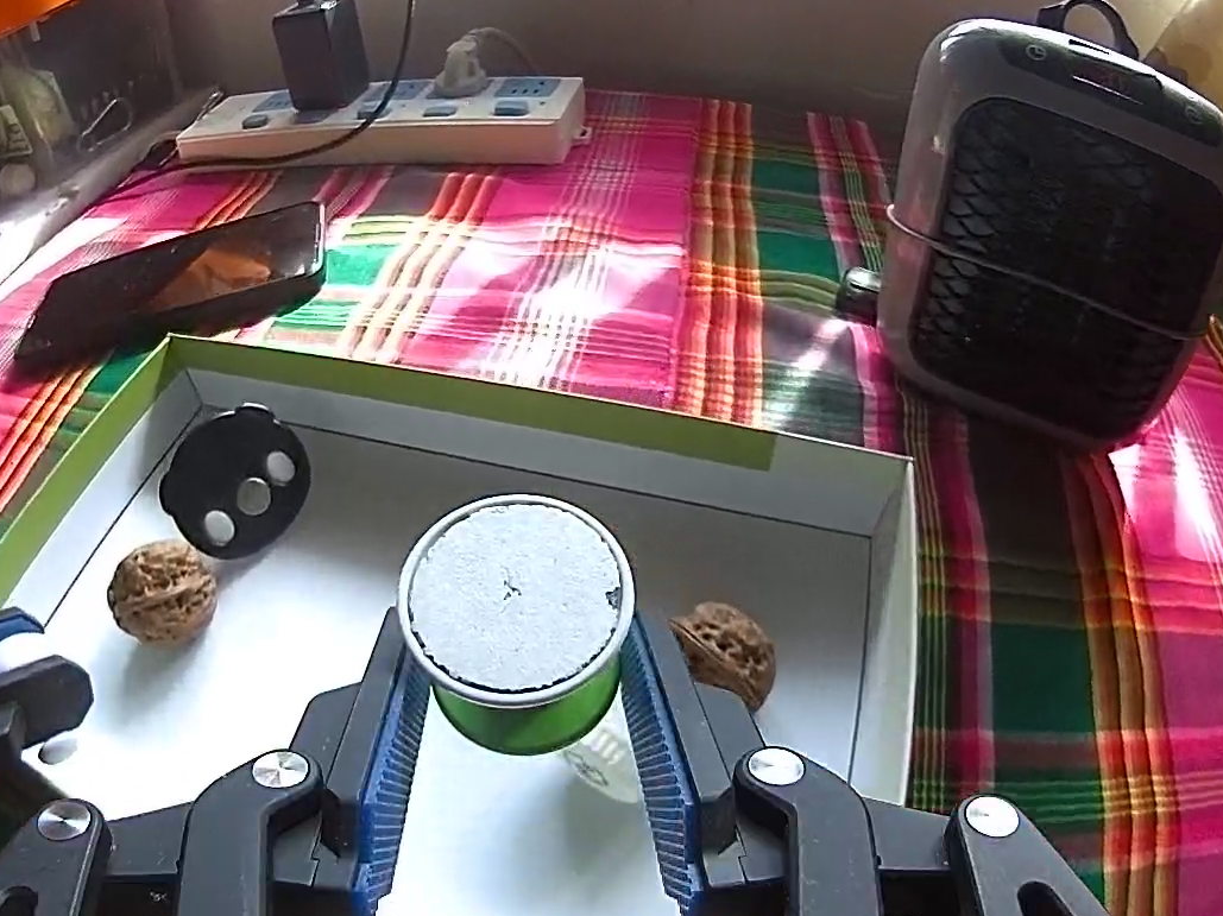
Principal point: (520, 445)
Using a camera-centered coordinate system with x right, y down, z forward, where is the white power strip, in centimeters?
(-7.1, -18.0, 37.6)

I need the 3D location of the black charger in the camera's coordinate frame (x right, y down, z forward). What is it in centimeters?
(-11.6, -23.0, 37.1)

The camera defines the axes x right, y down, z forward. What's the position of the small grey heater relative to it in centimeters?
(15.9, -5.9, 16.6)

